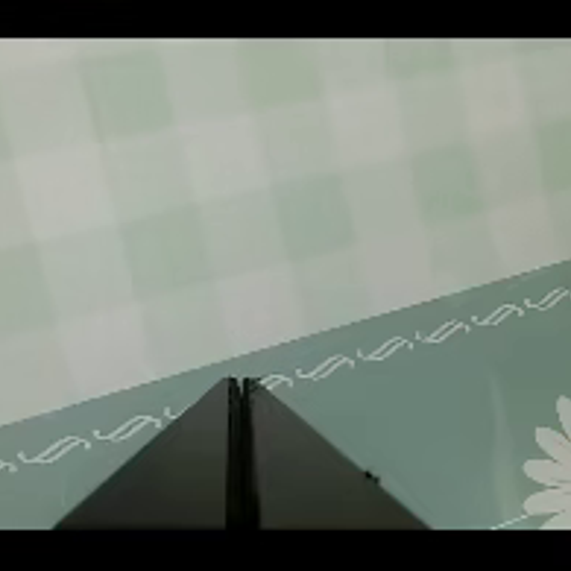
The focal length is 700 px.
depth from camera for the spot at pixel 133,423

333 millimetres

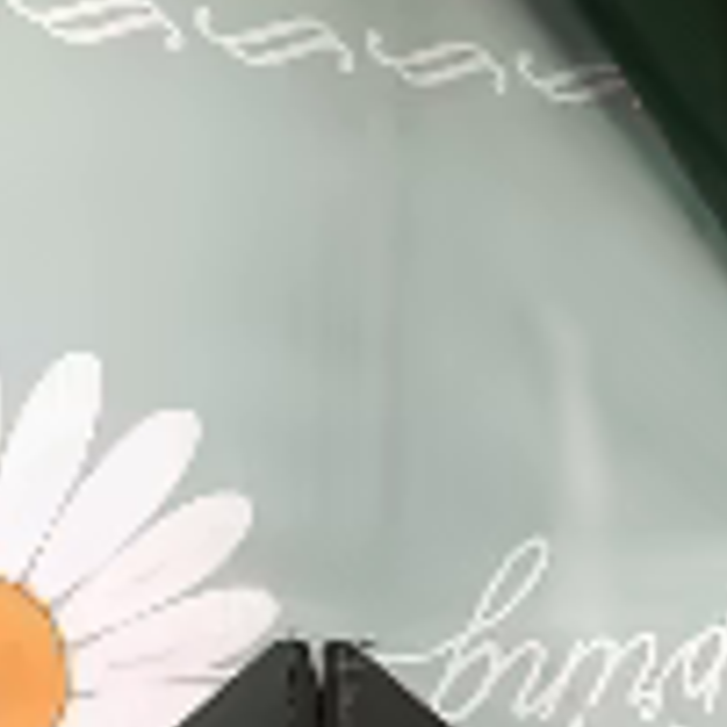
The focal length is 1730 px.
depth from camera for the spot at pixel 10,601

288 millimetres

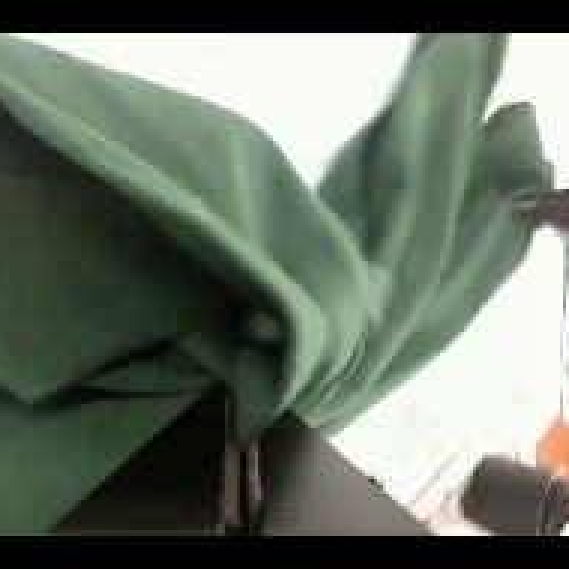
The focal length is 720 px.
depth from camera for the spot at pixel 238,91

355 millimetres

